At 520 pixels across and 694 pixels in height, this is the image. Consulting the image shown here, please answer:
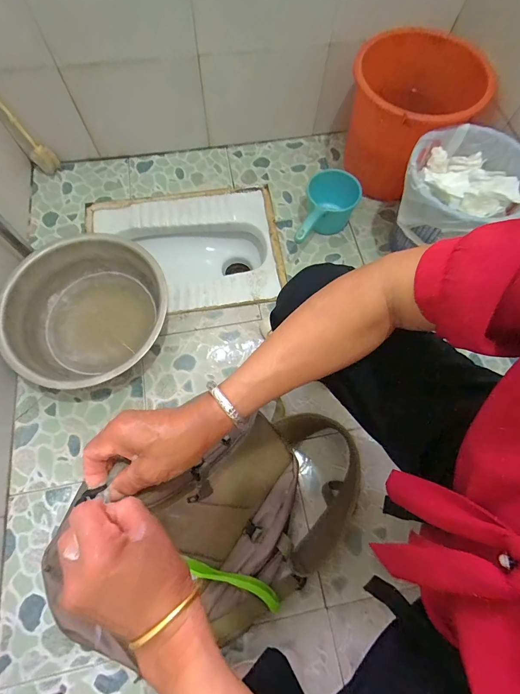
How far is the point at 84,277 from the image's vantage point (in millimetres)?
841

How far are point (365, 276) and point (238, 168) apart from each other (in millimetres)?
878

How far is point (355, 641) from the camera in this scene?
61.2cm

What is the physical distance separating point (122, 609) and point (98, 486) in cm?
10.1

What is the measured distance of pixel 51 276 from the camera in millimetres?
792

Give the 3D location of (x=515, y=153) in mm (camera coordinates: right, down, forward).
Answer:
(530, -402, 698)

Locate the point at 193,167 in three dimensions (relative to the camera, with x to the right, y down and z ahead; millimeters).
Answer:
(-204, -547, 1016)

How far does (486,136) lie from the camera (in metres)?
0.706

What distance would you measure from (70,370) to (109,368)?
81 millimetres

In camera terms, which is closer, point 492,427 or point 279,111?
point 492,427

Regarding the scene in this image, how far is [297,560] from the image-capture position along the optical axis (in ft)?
2.124

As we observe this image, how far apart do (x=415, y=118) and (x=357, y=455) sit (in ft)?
2.321

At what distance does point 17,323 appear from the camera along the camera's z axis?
0.727 meters

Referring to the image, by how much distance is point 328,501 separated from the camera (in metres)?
0.702

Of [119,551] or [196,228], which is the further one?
[196,228]

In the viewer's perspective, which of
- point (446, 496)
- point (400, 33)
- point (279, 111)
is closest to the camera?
point (446, 496)

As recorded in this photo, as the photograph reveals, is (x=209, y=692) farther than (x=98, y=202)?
No

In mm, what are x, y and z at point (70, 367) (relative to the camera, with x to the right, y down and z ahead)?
(-431, 45, 767)

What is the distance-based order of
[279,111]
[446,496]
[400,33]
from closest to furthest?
[446,496]
[400,33]
[279,111]

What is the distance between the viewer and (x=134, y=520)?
0.270 m

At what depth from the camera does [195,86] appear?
908mm

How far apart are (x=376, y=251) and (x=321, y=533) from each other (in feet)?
2.282

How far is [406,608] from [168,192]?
1048 mm
